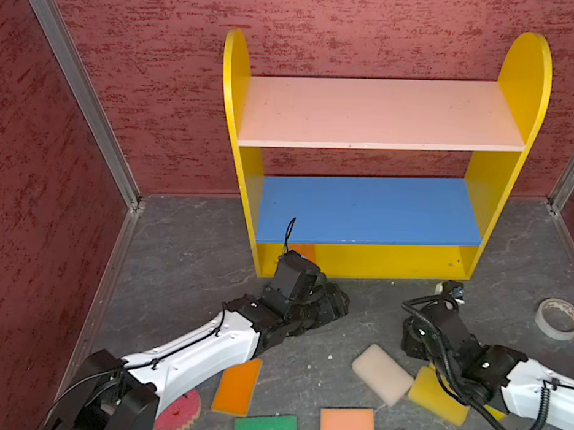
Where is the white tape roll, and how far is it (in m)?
(556, 319), 1.001 m
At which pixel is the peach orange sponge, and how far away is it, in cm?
(339, 429), 82.0 cm
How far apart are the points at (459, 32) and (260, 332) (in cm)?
72.7
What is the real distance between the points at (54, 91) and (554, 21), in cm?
103.6
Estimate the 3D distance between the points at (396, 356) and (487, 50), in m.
0.674
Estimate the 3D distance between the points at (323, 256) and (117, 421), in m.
0.709
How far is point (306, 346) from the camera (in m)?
0.954
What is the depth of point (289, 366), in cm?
92.8
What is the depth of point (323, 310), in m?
0.778
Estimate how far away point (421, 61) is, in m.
0.955
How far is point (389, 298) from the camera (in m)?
1.042
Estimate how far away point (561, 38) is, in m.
0.926
